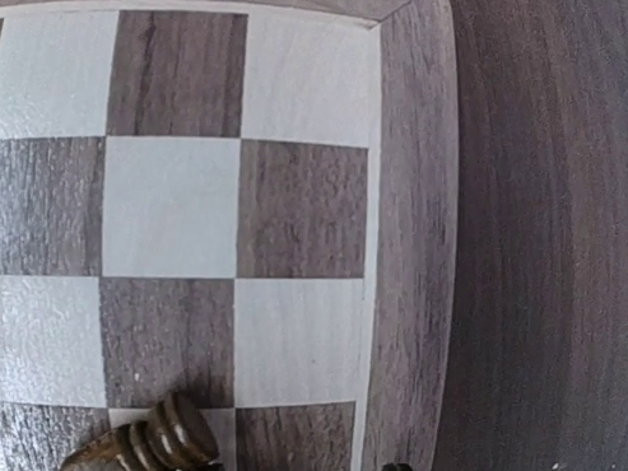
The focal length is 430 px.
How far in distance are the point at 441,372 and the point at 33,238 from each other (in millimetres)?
104

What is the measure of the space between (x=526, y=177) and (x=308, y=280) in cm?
9.5

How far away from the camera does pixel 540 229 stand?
14.4 cm

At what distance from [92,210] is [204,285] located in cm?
3.0

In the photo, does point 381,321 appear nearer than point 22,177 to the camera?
No

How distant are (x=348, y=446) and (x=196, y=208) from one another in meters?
0.069

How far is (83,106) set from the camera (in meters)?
0.083

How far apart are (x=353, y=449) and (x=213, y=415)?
1.47 inches

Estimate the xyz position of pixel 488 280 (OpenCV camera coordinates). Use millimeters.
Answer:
(59, 15, 138)

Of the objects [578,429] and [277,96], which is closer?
[277,96]

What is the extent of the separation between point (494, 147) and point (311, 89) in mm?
75

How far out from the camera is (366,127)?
0.099 m

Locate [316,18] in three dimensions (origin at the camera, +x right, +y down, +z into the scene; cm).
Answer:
(0.1, -5.2, 9.6)

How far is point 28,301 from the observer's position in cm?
8.0

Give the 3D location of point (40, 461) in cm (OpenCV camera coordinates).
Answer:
(-6.6, 5.5, 8.0)

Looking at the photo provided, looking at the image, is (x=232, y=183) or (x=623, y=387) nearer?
(x=232, y=183)

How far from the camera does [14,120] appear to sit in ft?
0.257

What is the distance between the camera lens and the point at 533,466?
5.88 inches

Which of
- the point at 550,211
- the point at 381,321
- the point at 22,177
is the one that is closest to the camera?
the point at 22,177

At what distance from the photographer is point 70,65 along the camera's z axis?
8.1 centimetres

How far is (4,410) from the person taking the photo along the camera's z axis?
0.078 m

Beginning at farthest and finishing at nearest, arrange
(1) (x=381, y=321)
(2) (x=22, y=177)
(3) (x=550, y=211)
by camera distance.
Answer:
(3) (x=550, y=211) → (1) (x=381, y=321) → (2) (x=22, y=177)

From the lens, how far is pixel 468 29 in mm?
134
